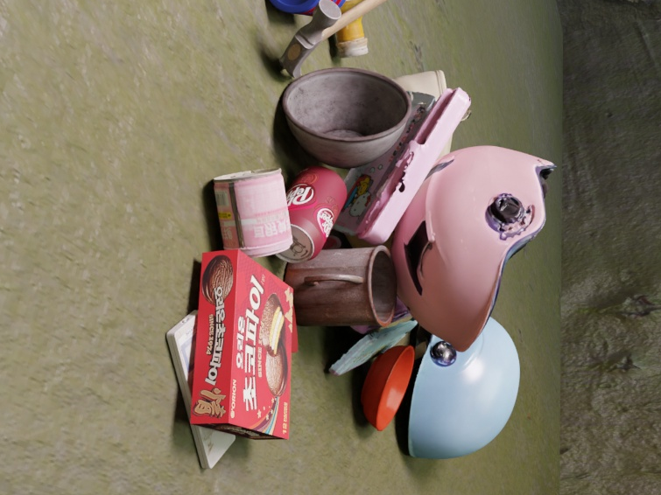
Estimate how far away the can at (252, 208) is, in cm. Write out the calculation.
Endpoints: (248, 170), (261, 257)
Physical size ≈ 8.3 cm
Size in the image = √((261 − 248)² + (257 − 170)²) = 88 px
Focal length ≈ 800 px
Distance from the camera = focal length × physical size ÷ size in the image = 800 × 8.3 ÷ 88 = 75.5 cm
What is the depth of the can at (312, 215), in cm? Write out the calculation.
Endpoints: (329, 168), (285, 261)
Physical size ≈ 11.3 cm
Size in the image = √((329 − 285)² + (261 − 168)²) = 103 px
Distance from the camera = focal length × physical size ÷ size in the image = 800 × 11.3 ÷ 103 = 87.8 cm
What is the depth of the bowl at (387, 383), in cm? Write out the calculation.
Endpoints: (409, 345), (374, 428)
Physical size ≈ 12.2 cm
Size in the image = √((409 − 374)² + (428 − 345)²) = 90 px
Distance from the camera = focal length × physical size ÷ size in the image = 800 × 12.2 ÷ 90 = 108.4 cm
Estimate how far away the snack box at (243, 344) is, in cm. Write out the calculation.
Endpoints: (241, 251), (231, 433)
Physical size ≈ 17.1 cm
Size in the image = √((241 − 231)² + (433 − 251)²) = 182 px
Distance from the camera = focal length × physical size ÷ size in the image = 800 × 17.1 ÷ 182 = 75.2 cm
